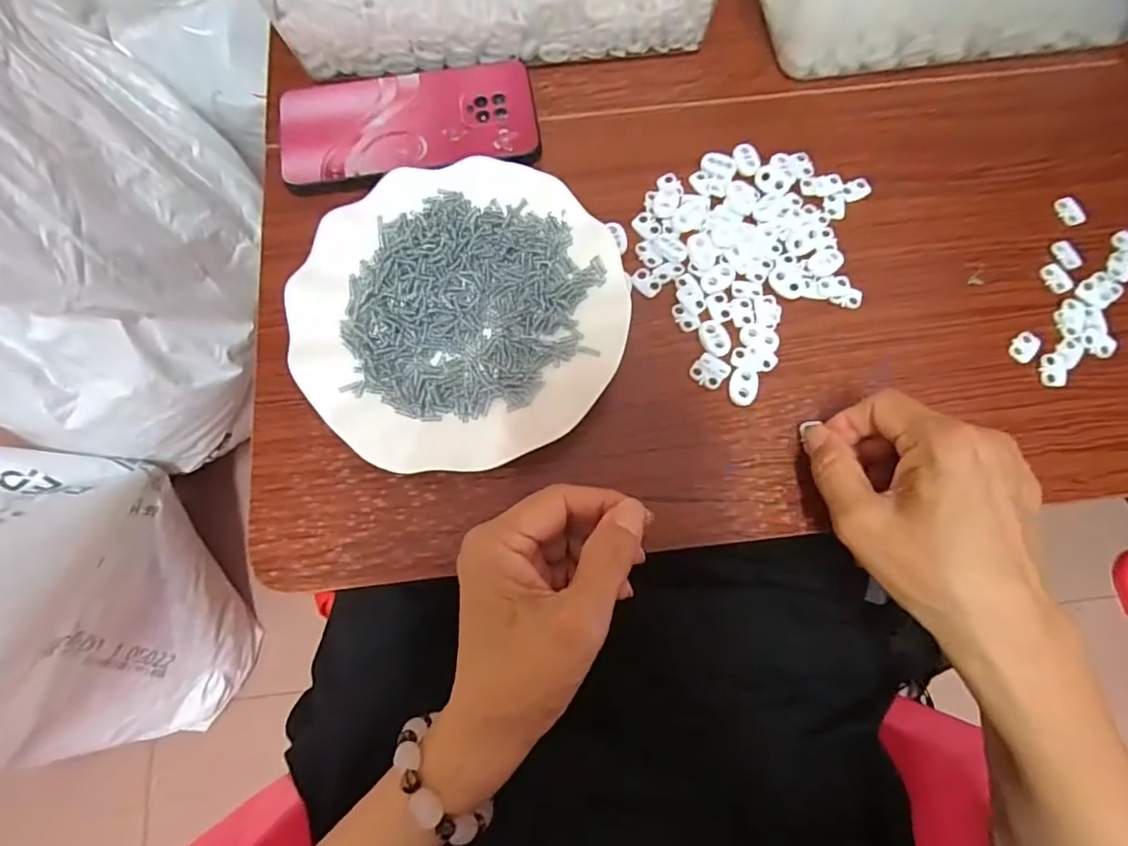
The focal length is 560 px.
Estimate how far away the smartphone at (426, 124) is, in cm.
36.1
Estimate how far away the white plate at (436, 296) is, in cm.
31.7
